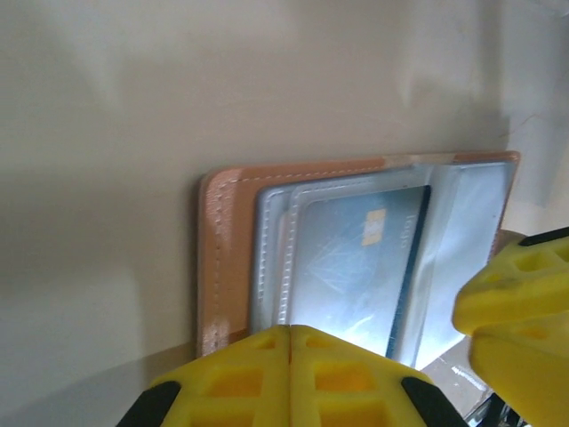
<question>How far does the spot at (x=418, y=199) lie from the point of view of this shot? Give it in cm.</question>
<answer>Close to 11 cm.</answer>
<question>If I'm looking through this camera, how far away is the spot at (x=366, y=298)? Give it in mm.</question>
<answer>About 112 mm from the camera.</answer>
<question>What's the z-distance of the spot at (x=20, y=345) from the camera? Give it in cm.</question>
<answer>The depth is 7 cm.</answer>
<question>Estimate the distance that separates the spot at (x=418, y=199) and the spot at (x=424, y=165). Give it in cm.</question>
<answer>Straight line: 1 cm.</answer>
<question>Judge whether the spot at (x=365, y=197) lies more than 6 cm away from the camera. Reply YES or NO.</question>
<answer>YES</answer>
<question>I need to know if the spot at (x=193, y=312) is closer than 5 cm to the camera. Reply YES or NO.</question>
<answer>NO</answer>
